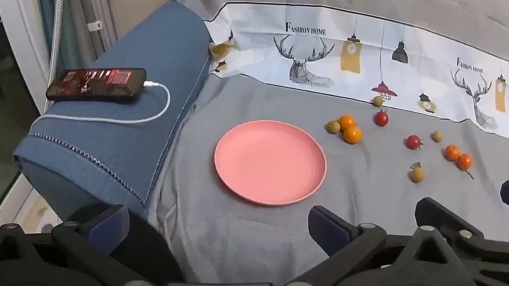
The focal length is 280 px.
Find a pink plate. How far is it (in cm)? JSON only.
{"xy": [269, 163], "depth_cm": 49.7}
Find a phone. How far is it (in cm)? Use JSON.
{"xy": [121, 84], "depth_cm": 39.9}
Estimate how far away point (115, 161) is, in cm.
34.5
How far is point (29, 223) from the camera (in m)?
0.91
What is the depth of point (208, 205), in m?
0.43
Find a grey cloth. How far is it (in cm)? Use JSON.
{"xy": [222, 238], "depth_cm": 39.4}
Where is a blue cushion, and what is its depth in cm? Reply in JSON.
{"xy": [113, 163], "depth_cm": 34.0}
